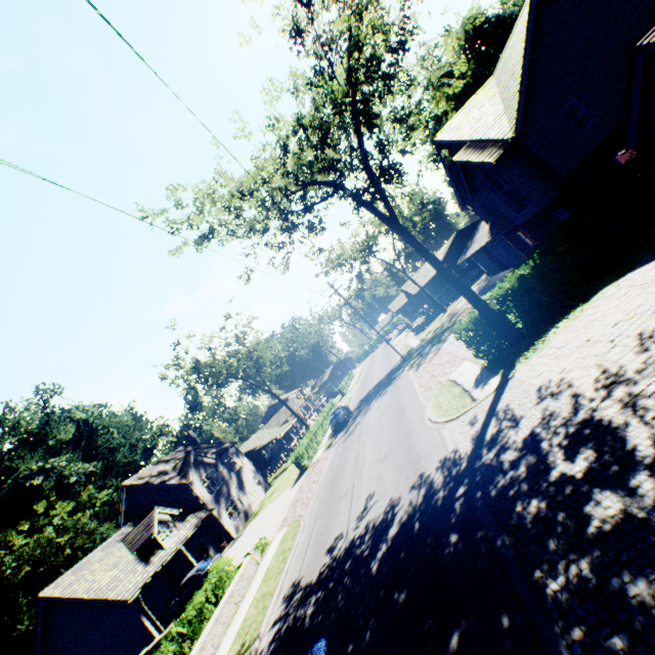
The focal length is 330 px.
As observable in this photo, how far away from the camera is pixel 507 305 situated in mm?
14328

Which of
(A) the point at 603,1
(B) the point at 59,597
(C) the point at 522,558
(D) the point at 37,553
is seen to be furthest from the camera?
(D) the point at 37,553

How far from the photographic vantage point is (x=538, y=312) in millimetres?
14031

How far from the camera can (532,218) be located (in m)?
21.8

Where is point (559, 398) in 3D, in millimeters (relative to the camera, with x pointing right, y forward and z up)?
(6171, 8719, -1894)

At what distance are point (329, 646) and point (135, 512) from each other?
32.9 m

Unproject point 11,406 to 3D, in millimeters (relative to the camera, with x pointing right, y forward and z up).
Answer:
(-45100, 46781, -11330)

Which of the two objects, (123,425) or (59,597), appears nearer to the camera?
(59,597)

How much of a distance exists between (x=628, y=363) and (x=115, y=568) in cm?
3247

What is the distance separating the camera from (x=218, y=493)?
110 ft

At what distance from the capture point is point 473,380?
572 inches

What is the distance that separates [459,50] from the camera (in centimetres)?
4469

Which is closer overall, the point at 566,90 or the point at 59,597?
the point at 566,90

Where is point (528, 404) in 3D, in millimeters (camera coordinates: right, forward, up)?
(5896, 9602, -2265)

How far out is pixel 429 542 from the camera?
8.15 meters

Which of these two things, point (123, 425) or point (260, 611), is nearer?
point (260, 611)

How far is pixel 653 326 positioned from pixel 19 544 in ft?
194

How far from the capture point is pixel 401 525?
978cm

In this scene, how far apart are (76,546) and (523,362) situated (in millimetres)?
54641

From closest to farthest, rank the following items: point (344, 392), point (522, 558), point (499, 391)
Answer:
1. point (522, 558)
2. point (499, 391)
3. point (344, 392)

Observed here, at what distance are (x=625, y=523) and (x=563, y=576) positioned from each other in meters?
1.23

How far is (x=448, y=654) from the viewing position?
5.45m

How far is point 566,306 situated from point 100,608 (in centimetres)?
3262
